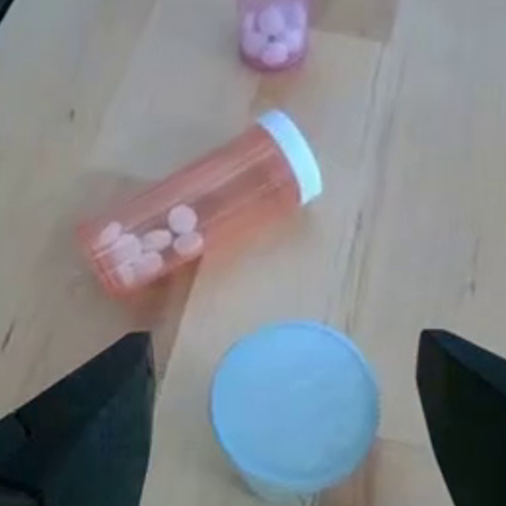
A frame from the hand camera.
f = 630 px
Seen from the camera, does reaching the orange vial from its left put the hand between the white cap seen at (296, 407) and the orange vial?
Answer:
no
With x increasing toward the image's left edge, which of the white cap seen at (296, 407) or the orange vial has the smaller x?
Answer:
the white cap
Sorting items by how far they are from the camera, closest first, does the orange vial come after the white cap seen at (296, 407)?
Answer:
yes
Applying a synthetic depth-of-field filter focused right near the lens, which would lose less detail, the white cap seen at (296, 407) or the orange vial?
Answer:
the white cap
